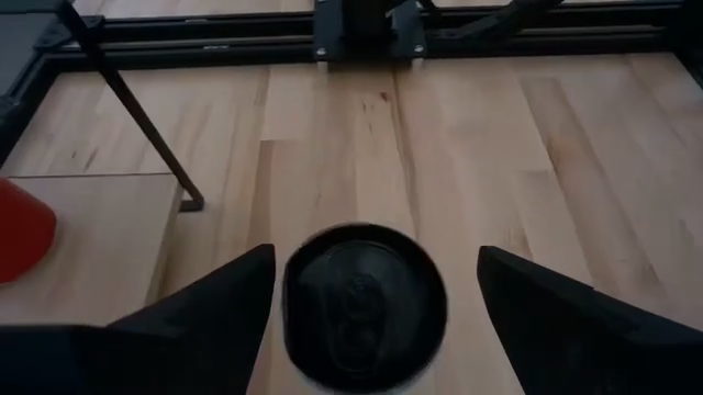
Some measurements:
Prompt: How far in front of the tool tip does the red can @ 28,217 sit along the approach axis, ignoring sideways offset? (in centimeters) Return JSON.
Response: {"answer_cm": 10.9}

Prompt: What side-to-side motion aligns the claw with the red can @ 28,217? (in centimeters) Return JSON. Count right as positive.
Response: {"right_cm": -21.7}

